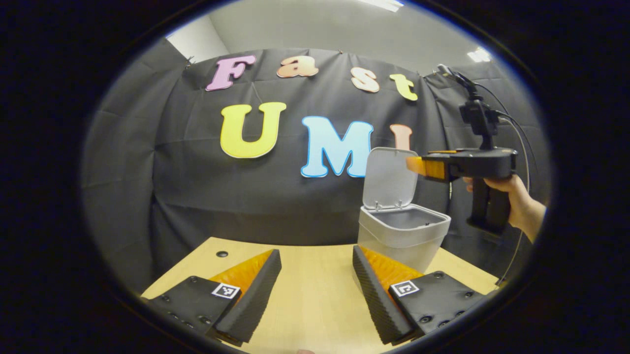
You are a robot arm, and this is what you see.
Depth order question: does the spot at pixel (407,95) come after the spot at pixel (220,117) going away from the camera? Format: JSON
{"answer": true}
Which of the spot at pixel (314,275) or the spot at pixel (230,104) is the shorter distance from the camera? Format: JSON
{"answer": "spot at pixel (314,275)"}
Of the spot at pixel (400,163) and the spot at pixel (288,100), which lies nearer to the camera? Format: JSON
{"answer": "spot at pixel (400,163)"}
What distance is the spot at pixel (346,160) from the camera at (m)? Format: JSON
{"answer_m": 0.800}
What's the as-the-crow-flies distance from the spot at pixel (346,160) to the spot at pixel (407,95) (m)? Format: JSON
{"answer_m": 0.844}
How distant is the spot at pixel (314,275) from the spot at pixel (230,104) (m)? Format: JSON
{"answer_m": 1.081}
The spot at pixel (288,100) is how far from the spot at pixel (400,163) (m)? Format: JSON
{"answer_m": 0.702}
